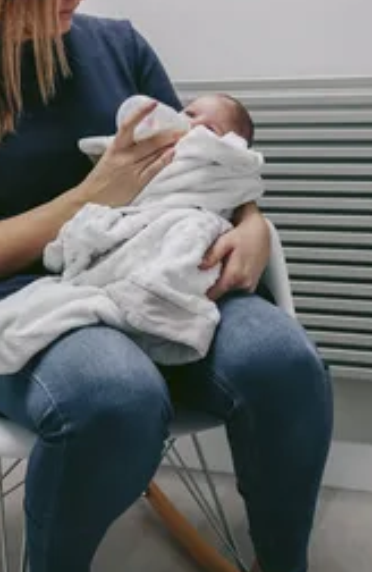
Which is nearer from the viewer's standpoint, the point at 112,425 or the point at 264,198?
the point at 112,425

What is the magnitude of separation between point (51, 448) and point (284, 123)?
2.78 feet

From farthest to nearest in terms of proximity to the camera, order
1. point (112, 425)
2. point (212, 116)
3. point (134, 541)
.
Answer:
point (134, 541) → point (212, 116) → point (112, 425)

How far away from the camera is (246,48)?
1767 millimetres

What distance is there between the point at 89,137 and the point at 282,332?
0.40 metres

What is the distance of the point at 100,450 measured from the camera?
106 cm

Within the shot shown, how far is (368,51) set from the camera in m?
1.68

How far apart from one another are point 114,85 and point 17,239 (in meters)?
0.30

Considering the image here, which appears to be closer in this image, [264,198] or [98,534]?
[98,534]

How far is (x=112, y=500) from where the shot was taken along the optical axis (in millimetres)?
1103

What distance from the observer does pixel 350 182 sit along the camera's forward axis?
1.69 m

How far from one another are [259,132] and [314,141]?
0.33ft

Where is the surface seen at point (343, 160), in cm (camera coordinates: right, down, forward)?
(27, -22, 168)

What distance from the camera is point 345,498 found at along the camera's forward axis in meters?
1.76

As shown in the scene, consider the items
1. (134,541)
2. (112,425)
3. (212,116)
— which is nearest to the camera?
(112,425)

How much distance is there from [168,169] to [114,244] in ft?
0.45

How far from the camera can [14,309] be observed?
3.75 feet

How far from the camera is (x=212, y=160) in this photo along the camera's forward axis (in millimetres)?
1261

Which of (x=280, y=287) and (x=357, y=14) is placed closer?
(x=280, y=287)

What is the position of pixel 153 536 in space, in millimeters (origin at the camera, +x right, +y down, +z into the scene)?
(-55, 411, 1652)

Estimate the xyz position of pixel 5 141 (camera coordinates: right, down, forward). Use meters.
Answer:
(-0.24, -0.19, 1.29)

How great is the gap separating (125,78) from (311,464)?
62cm

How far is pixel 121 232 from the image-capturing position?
1178 mm
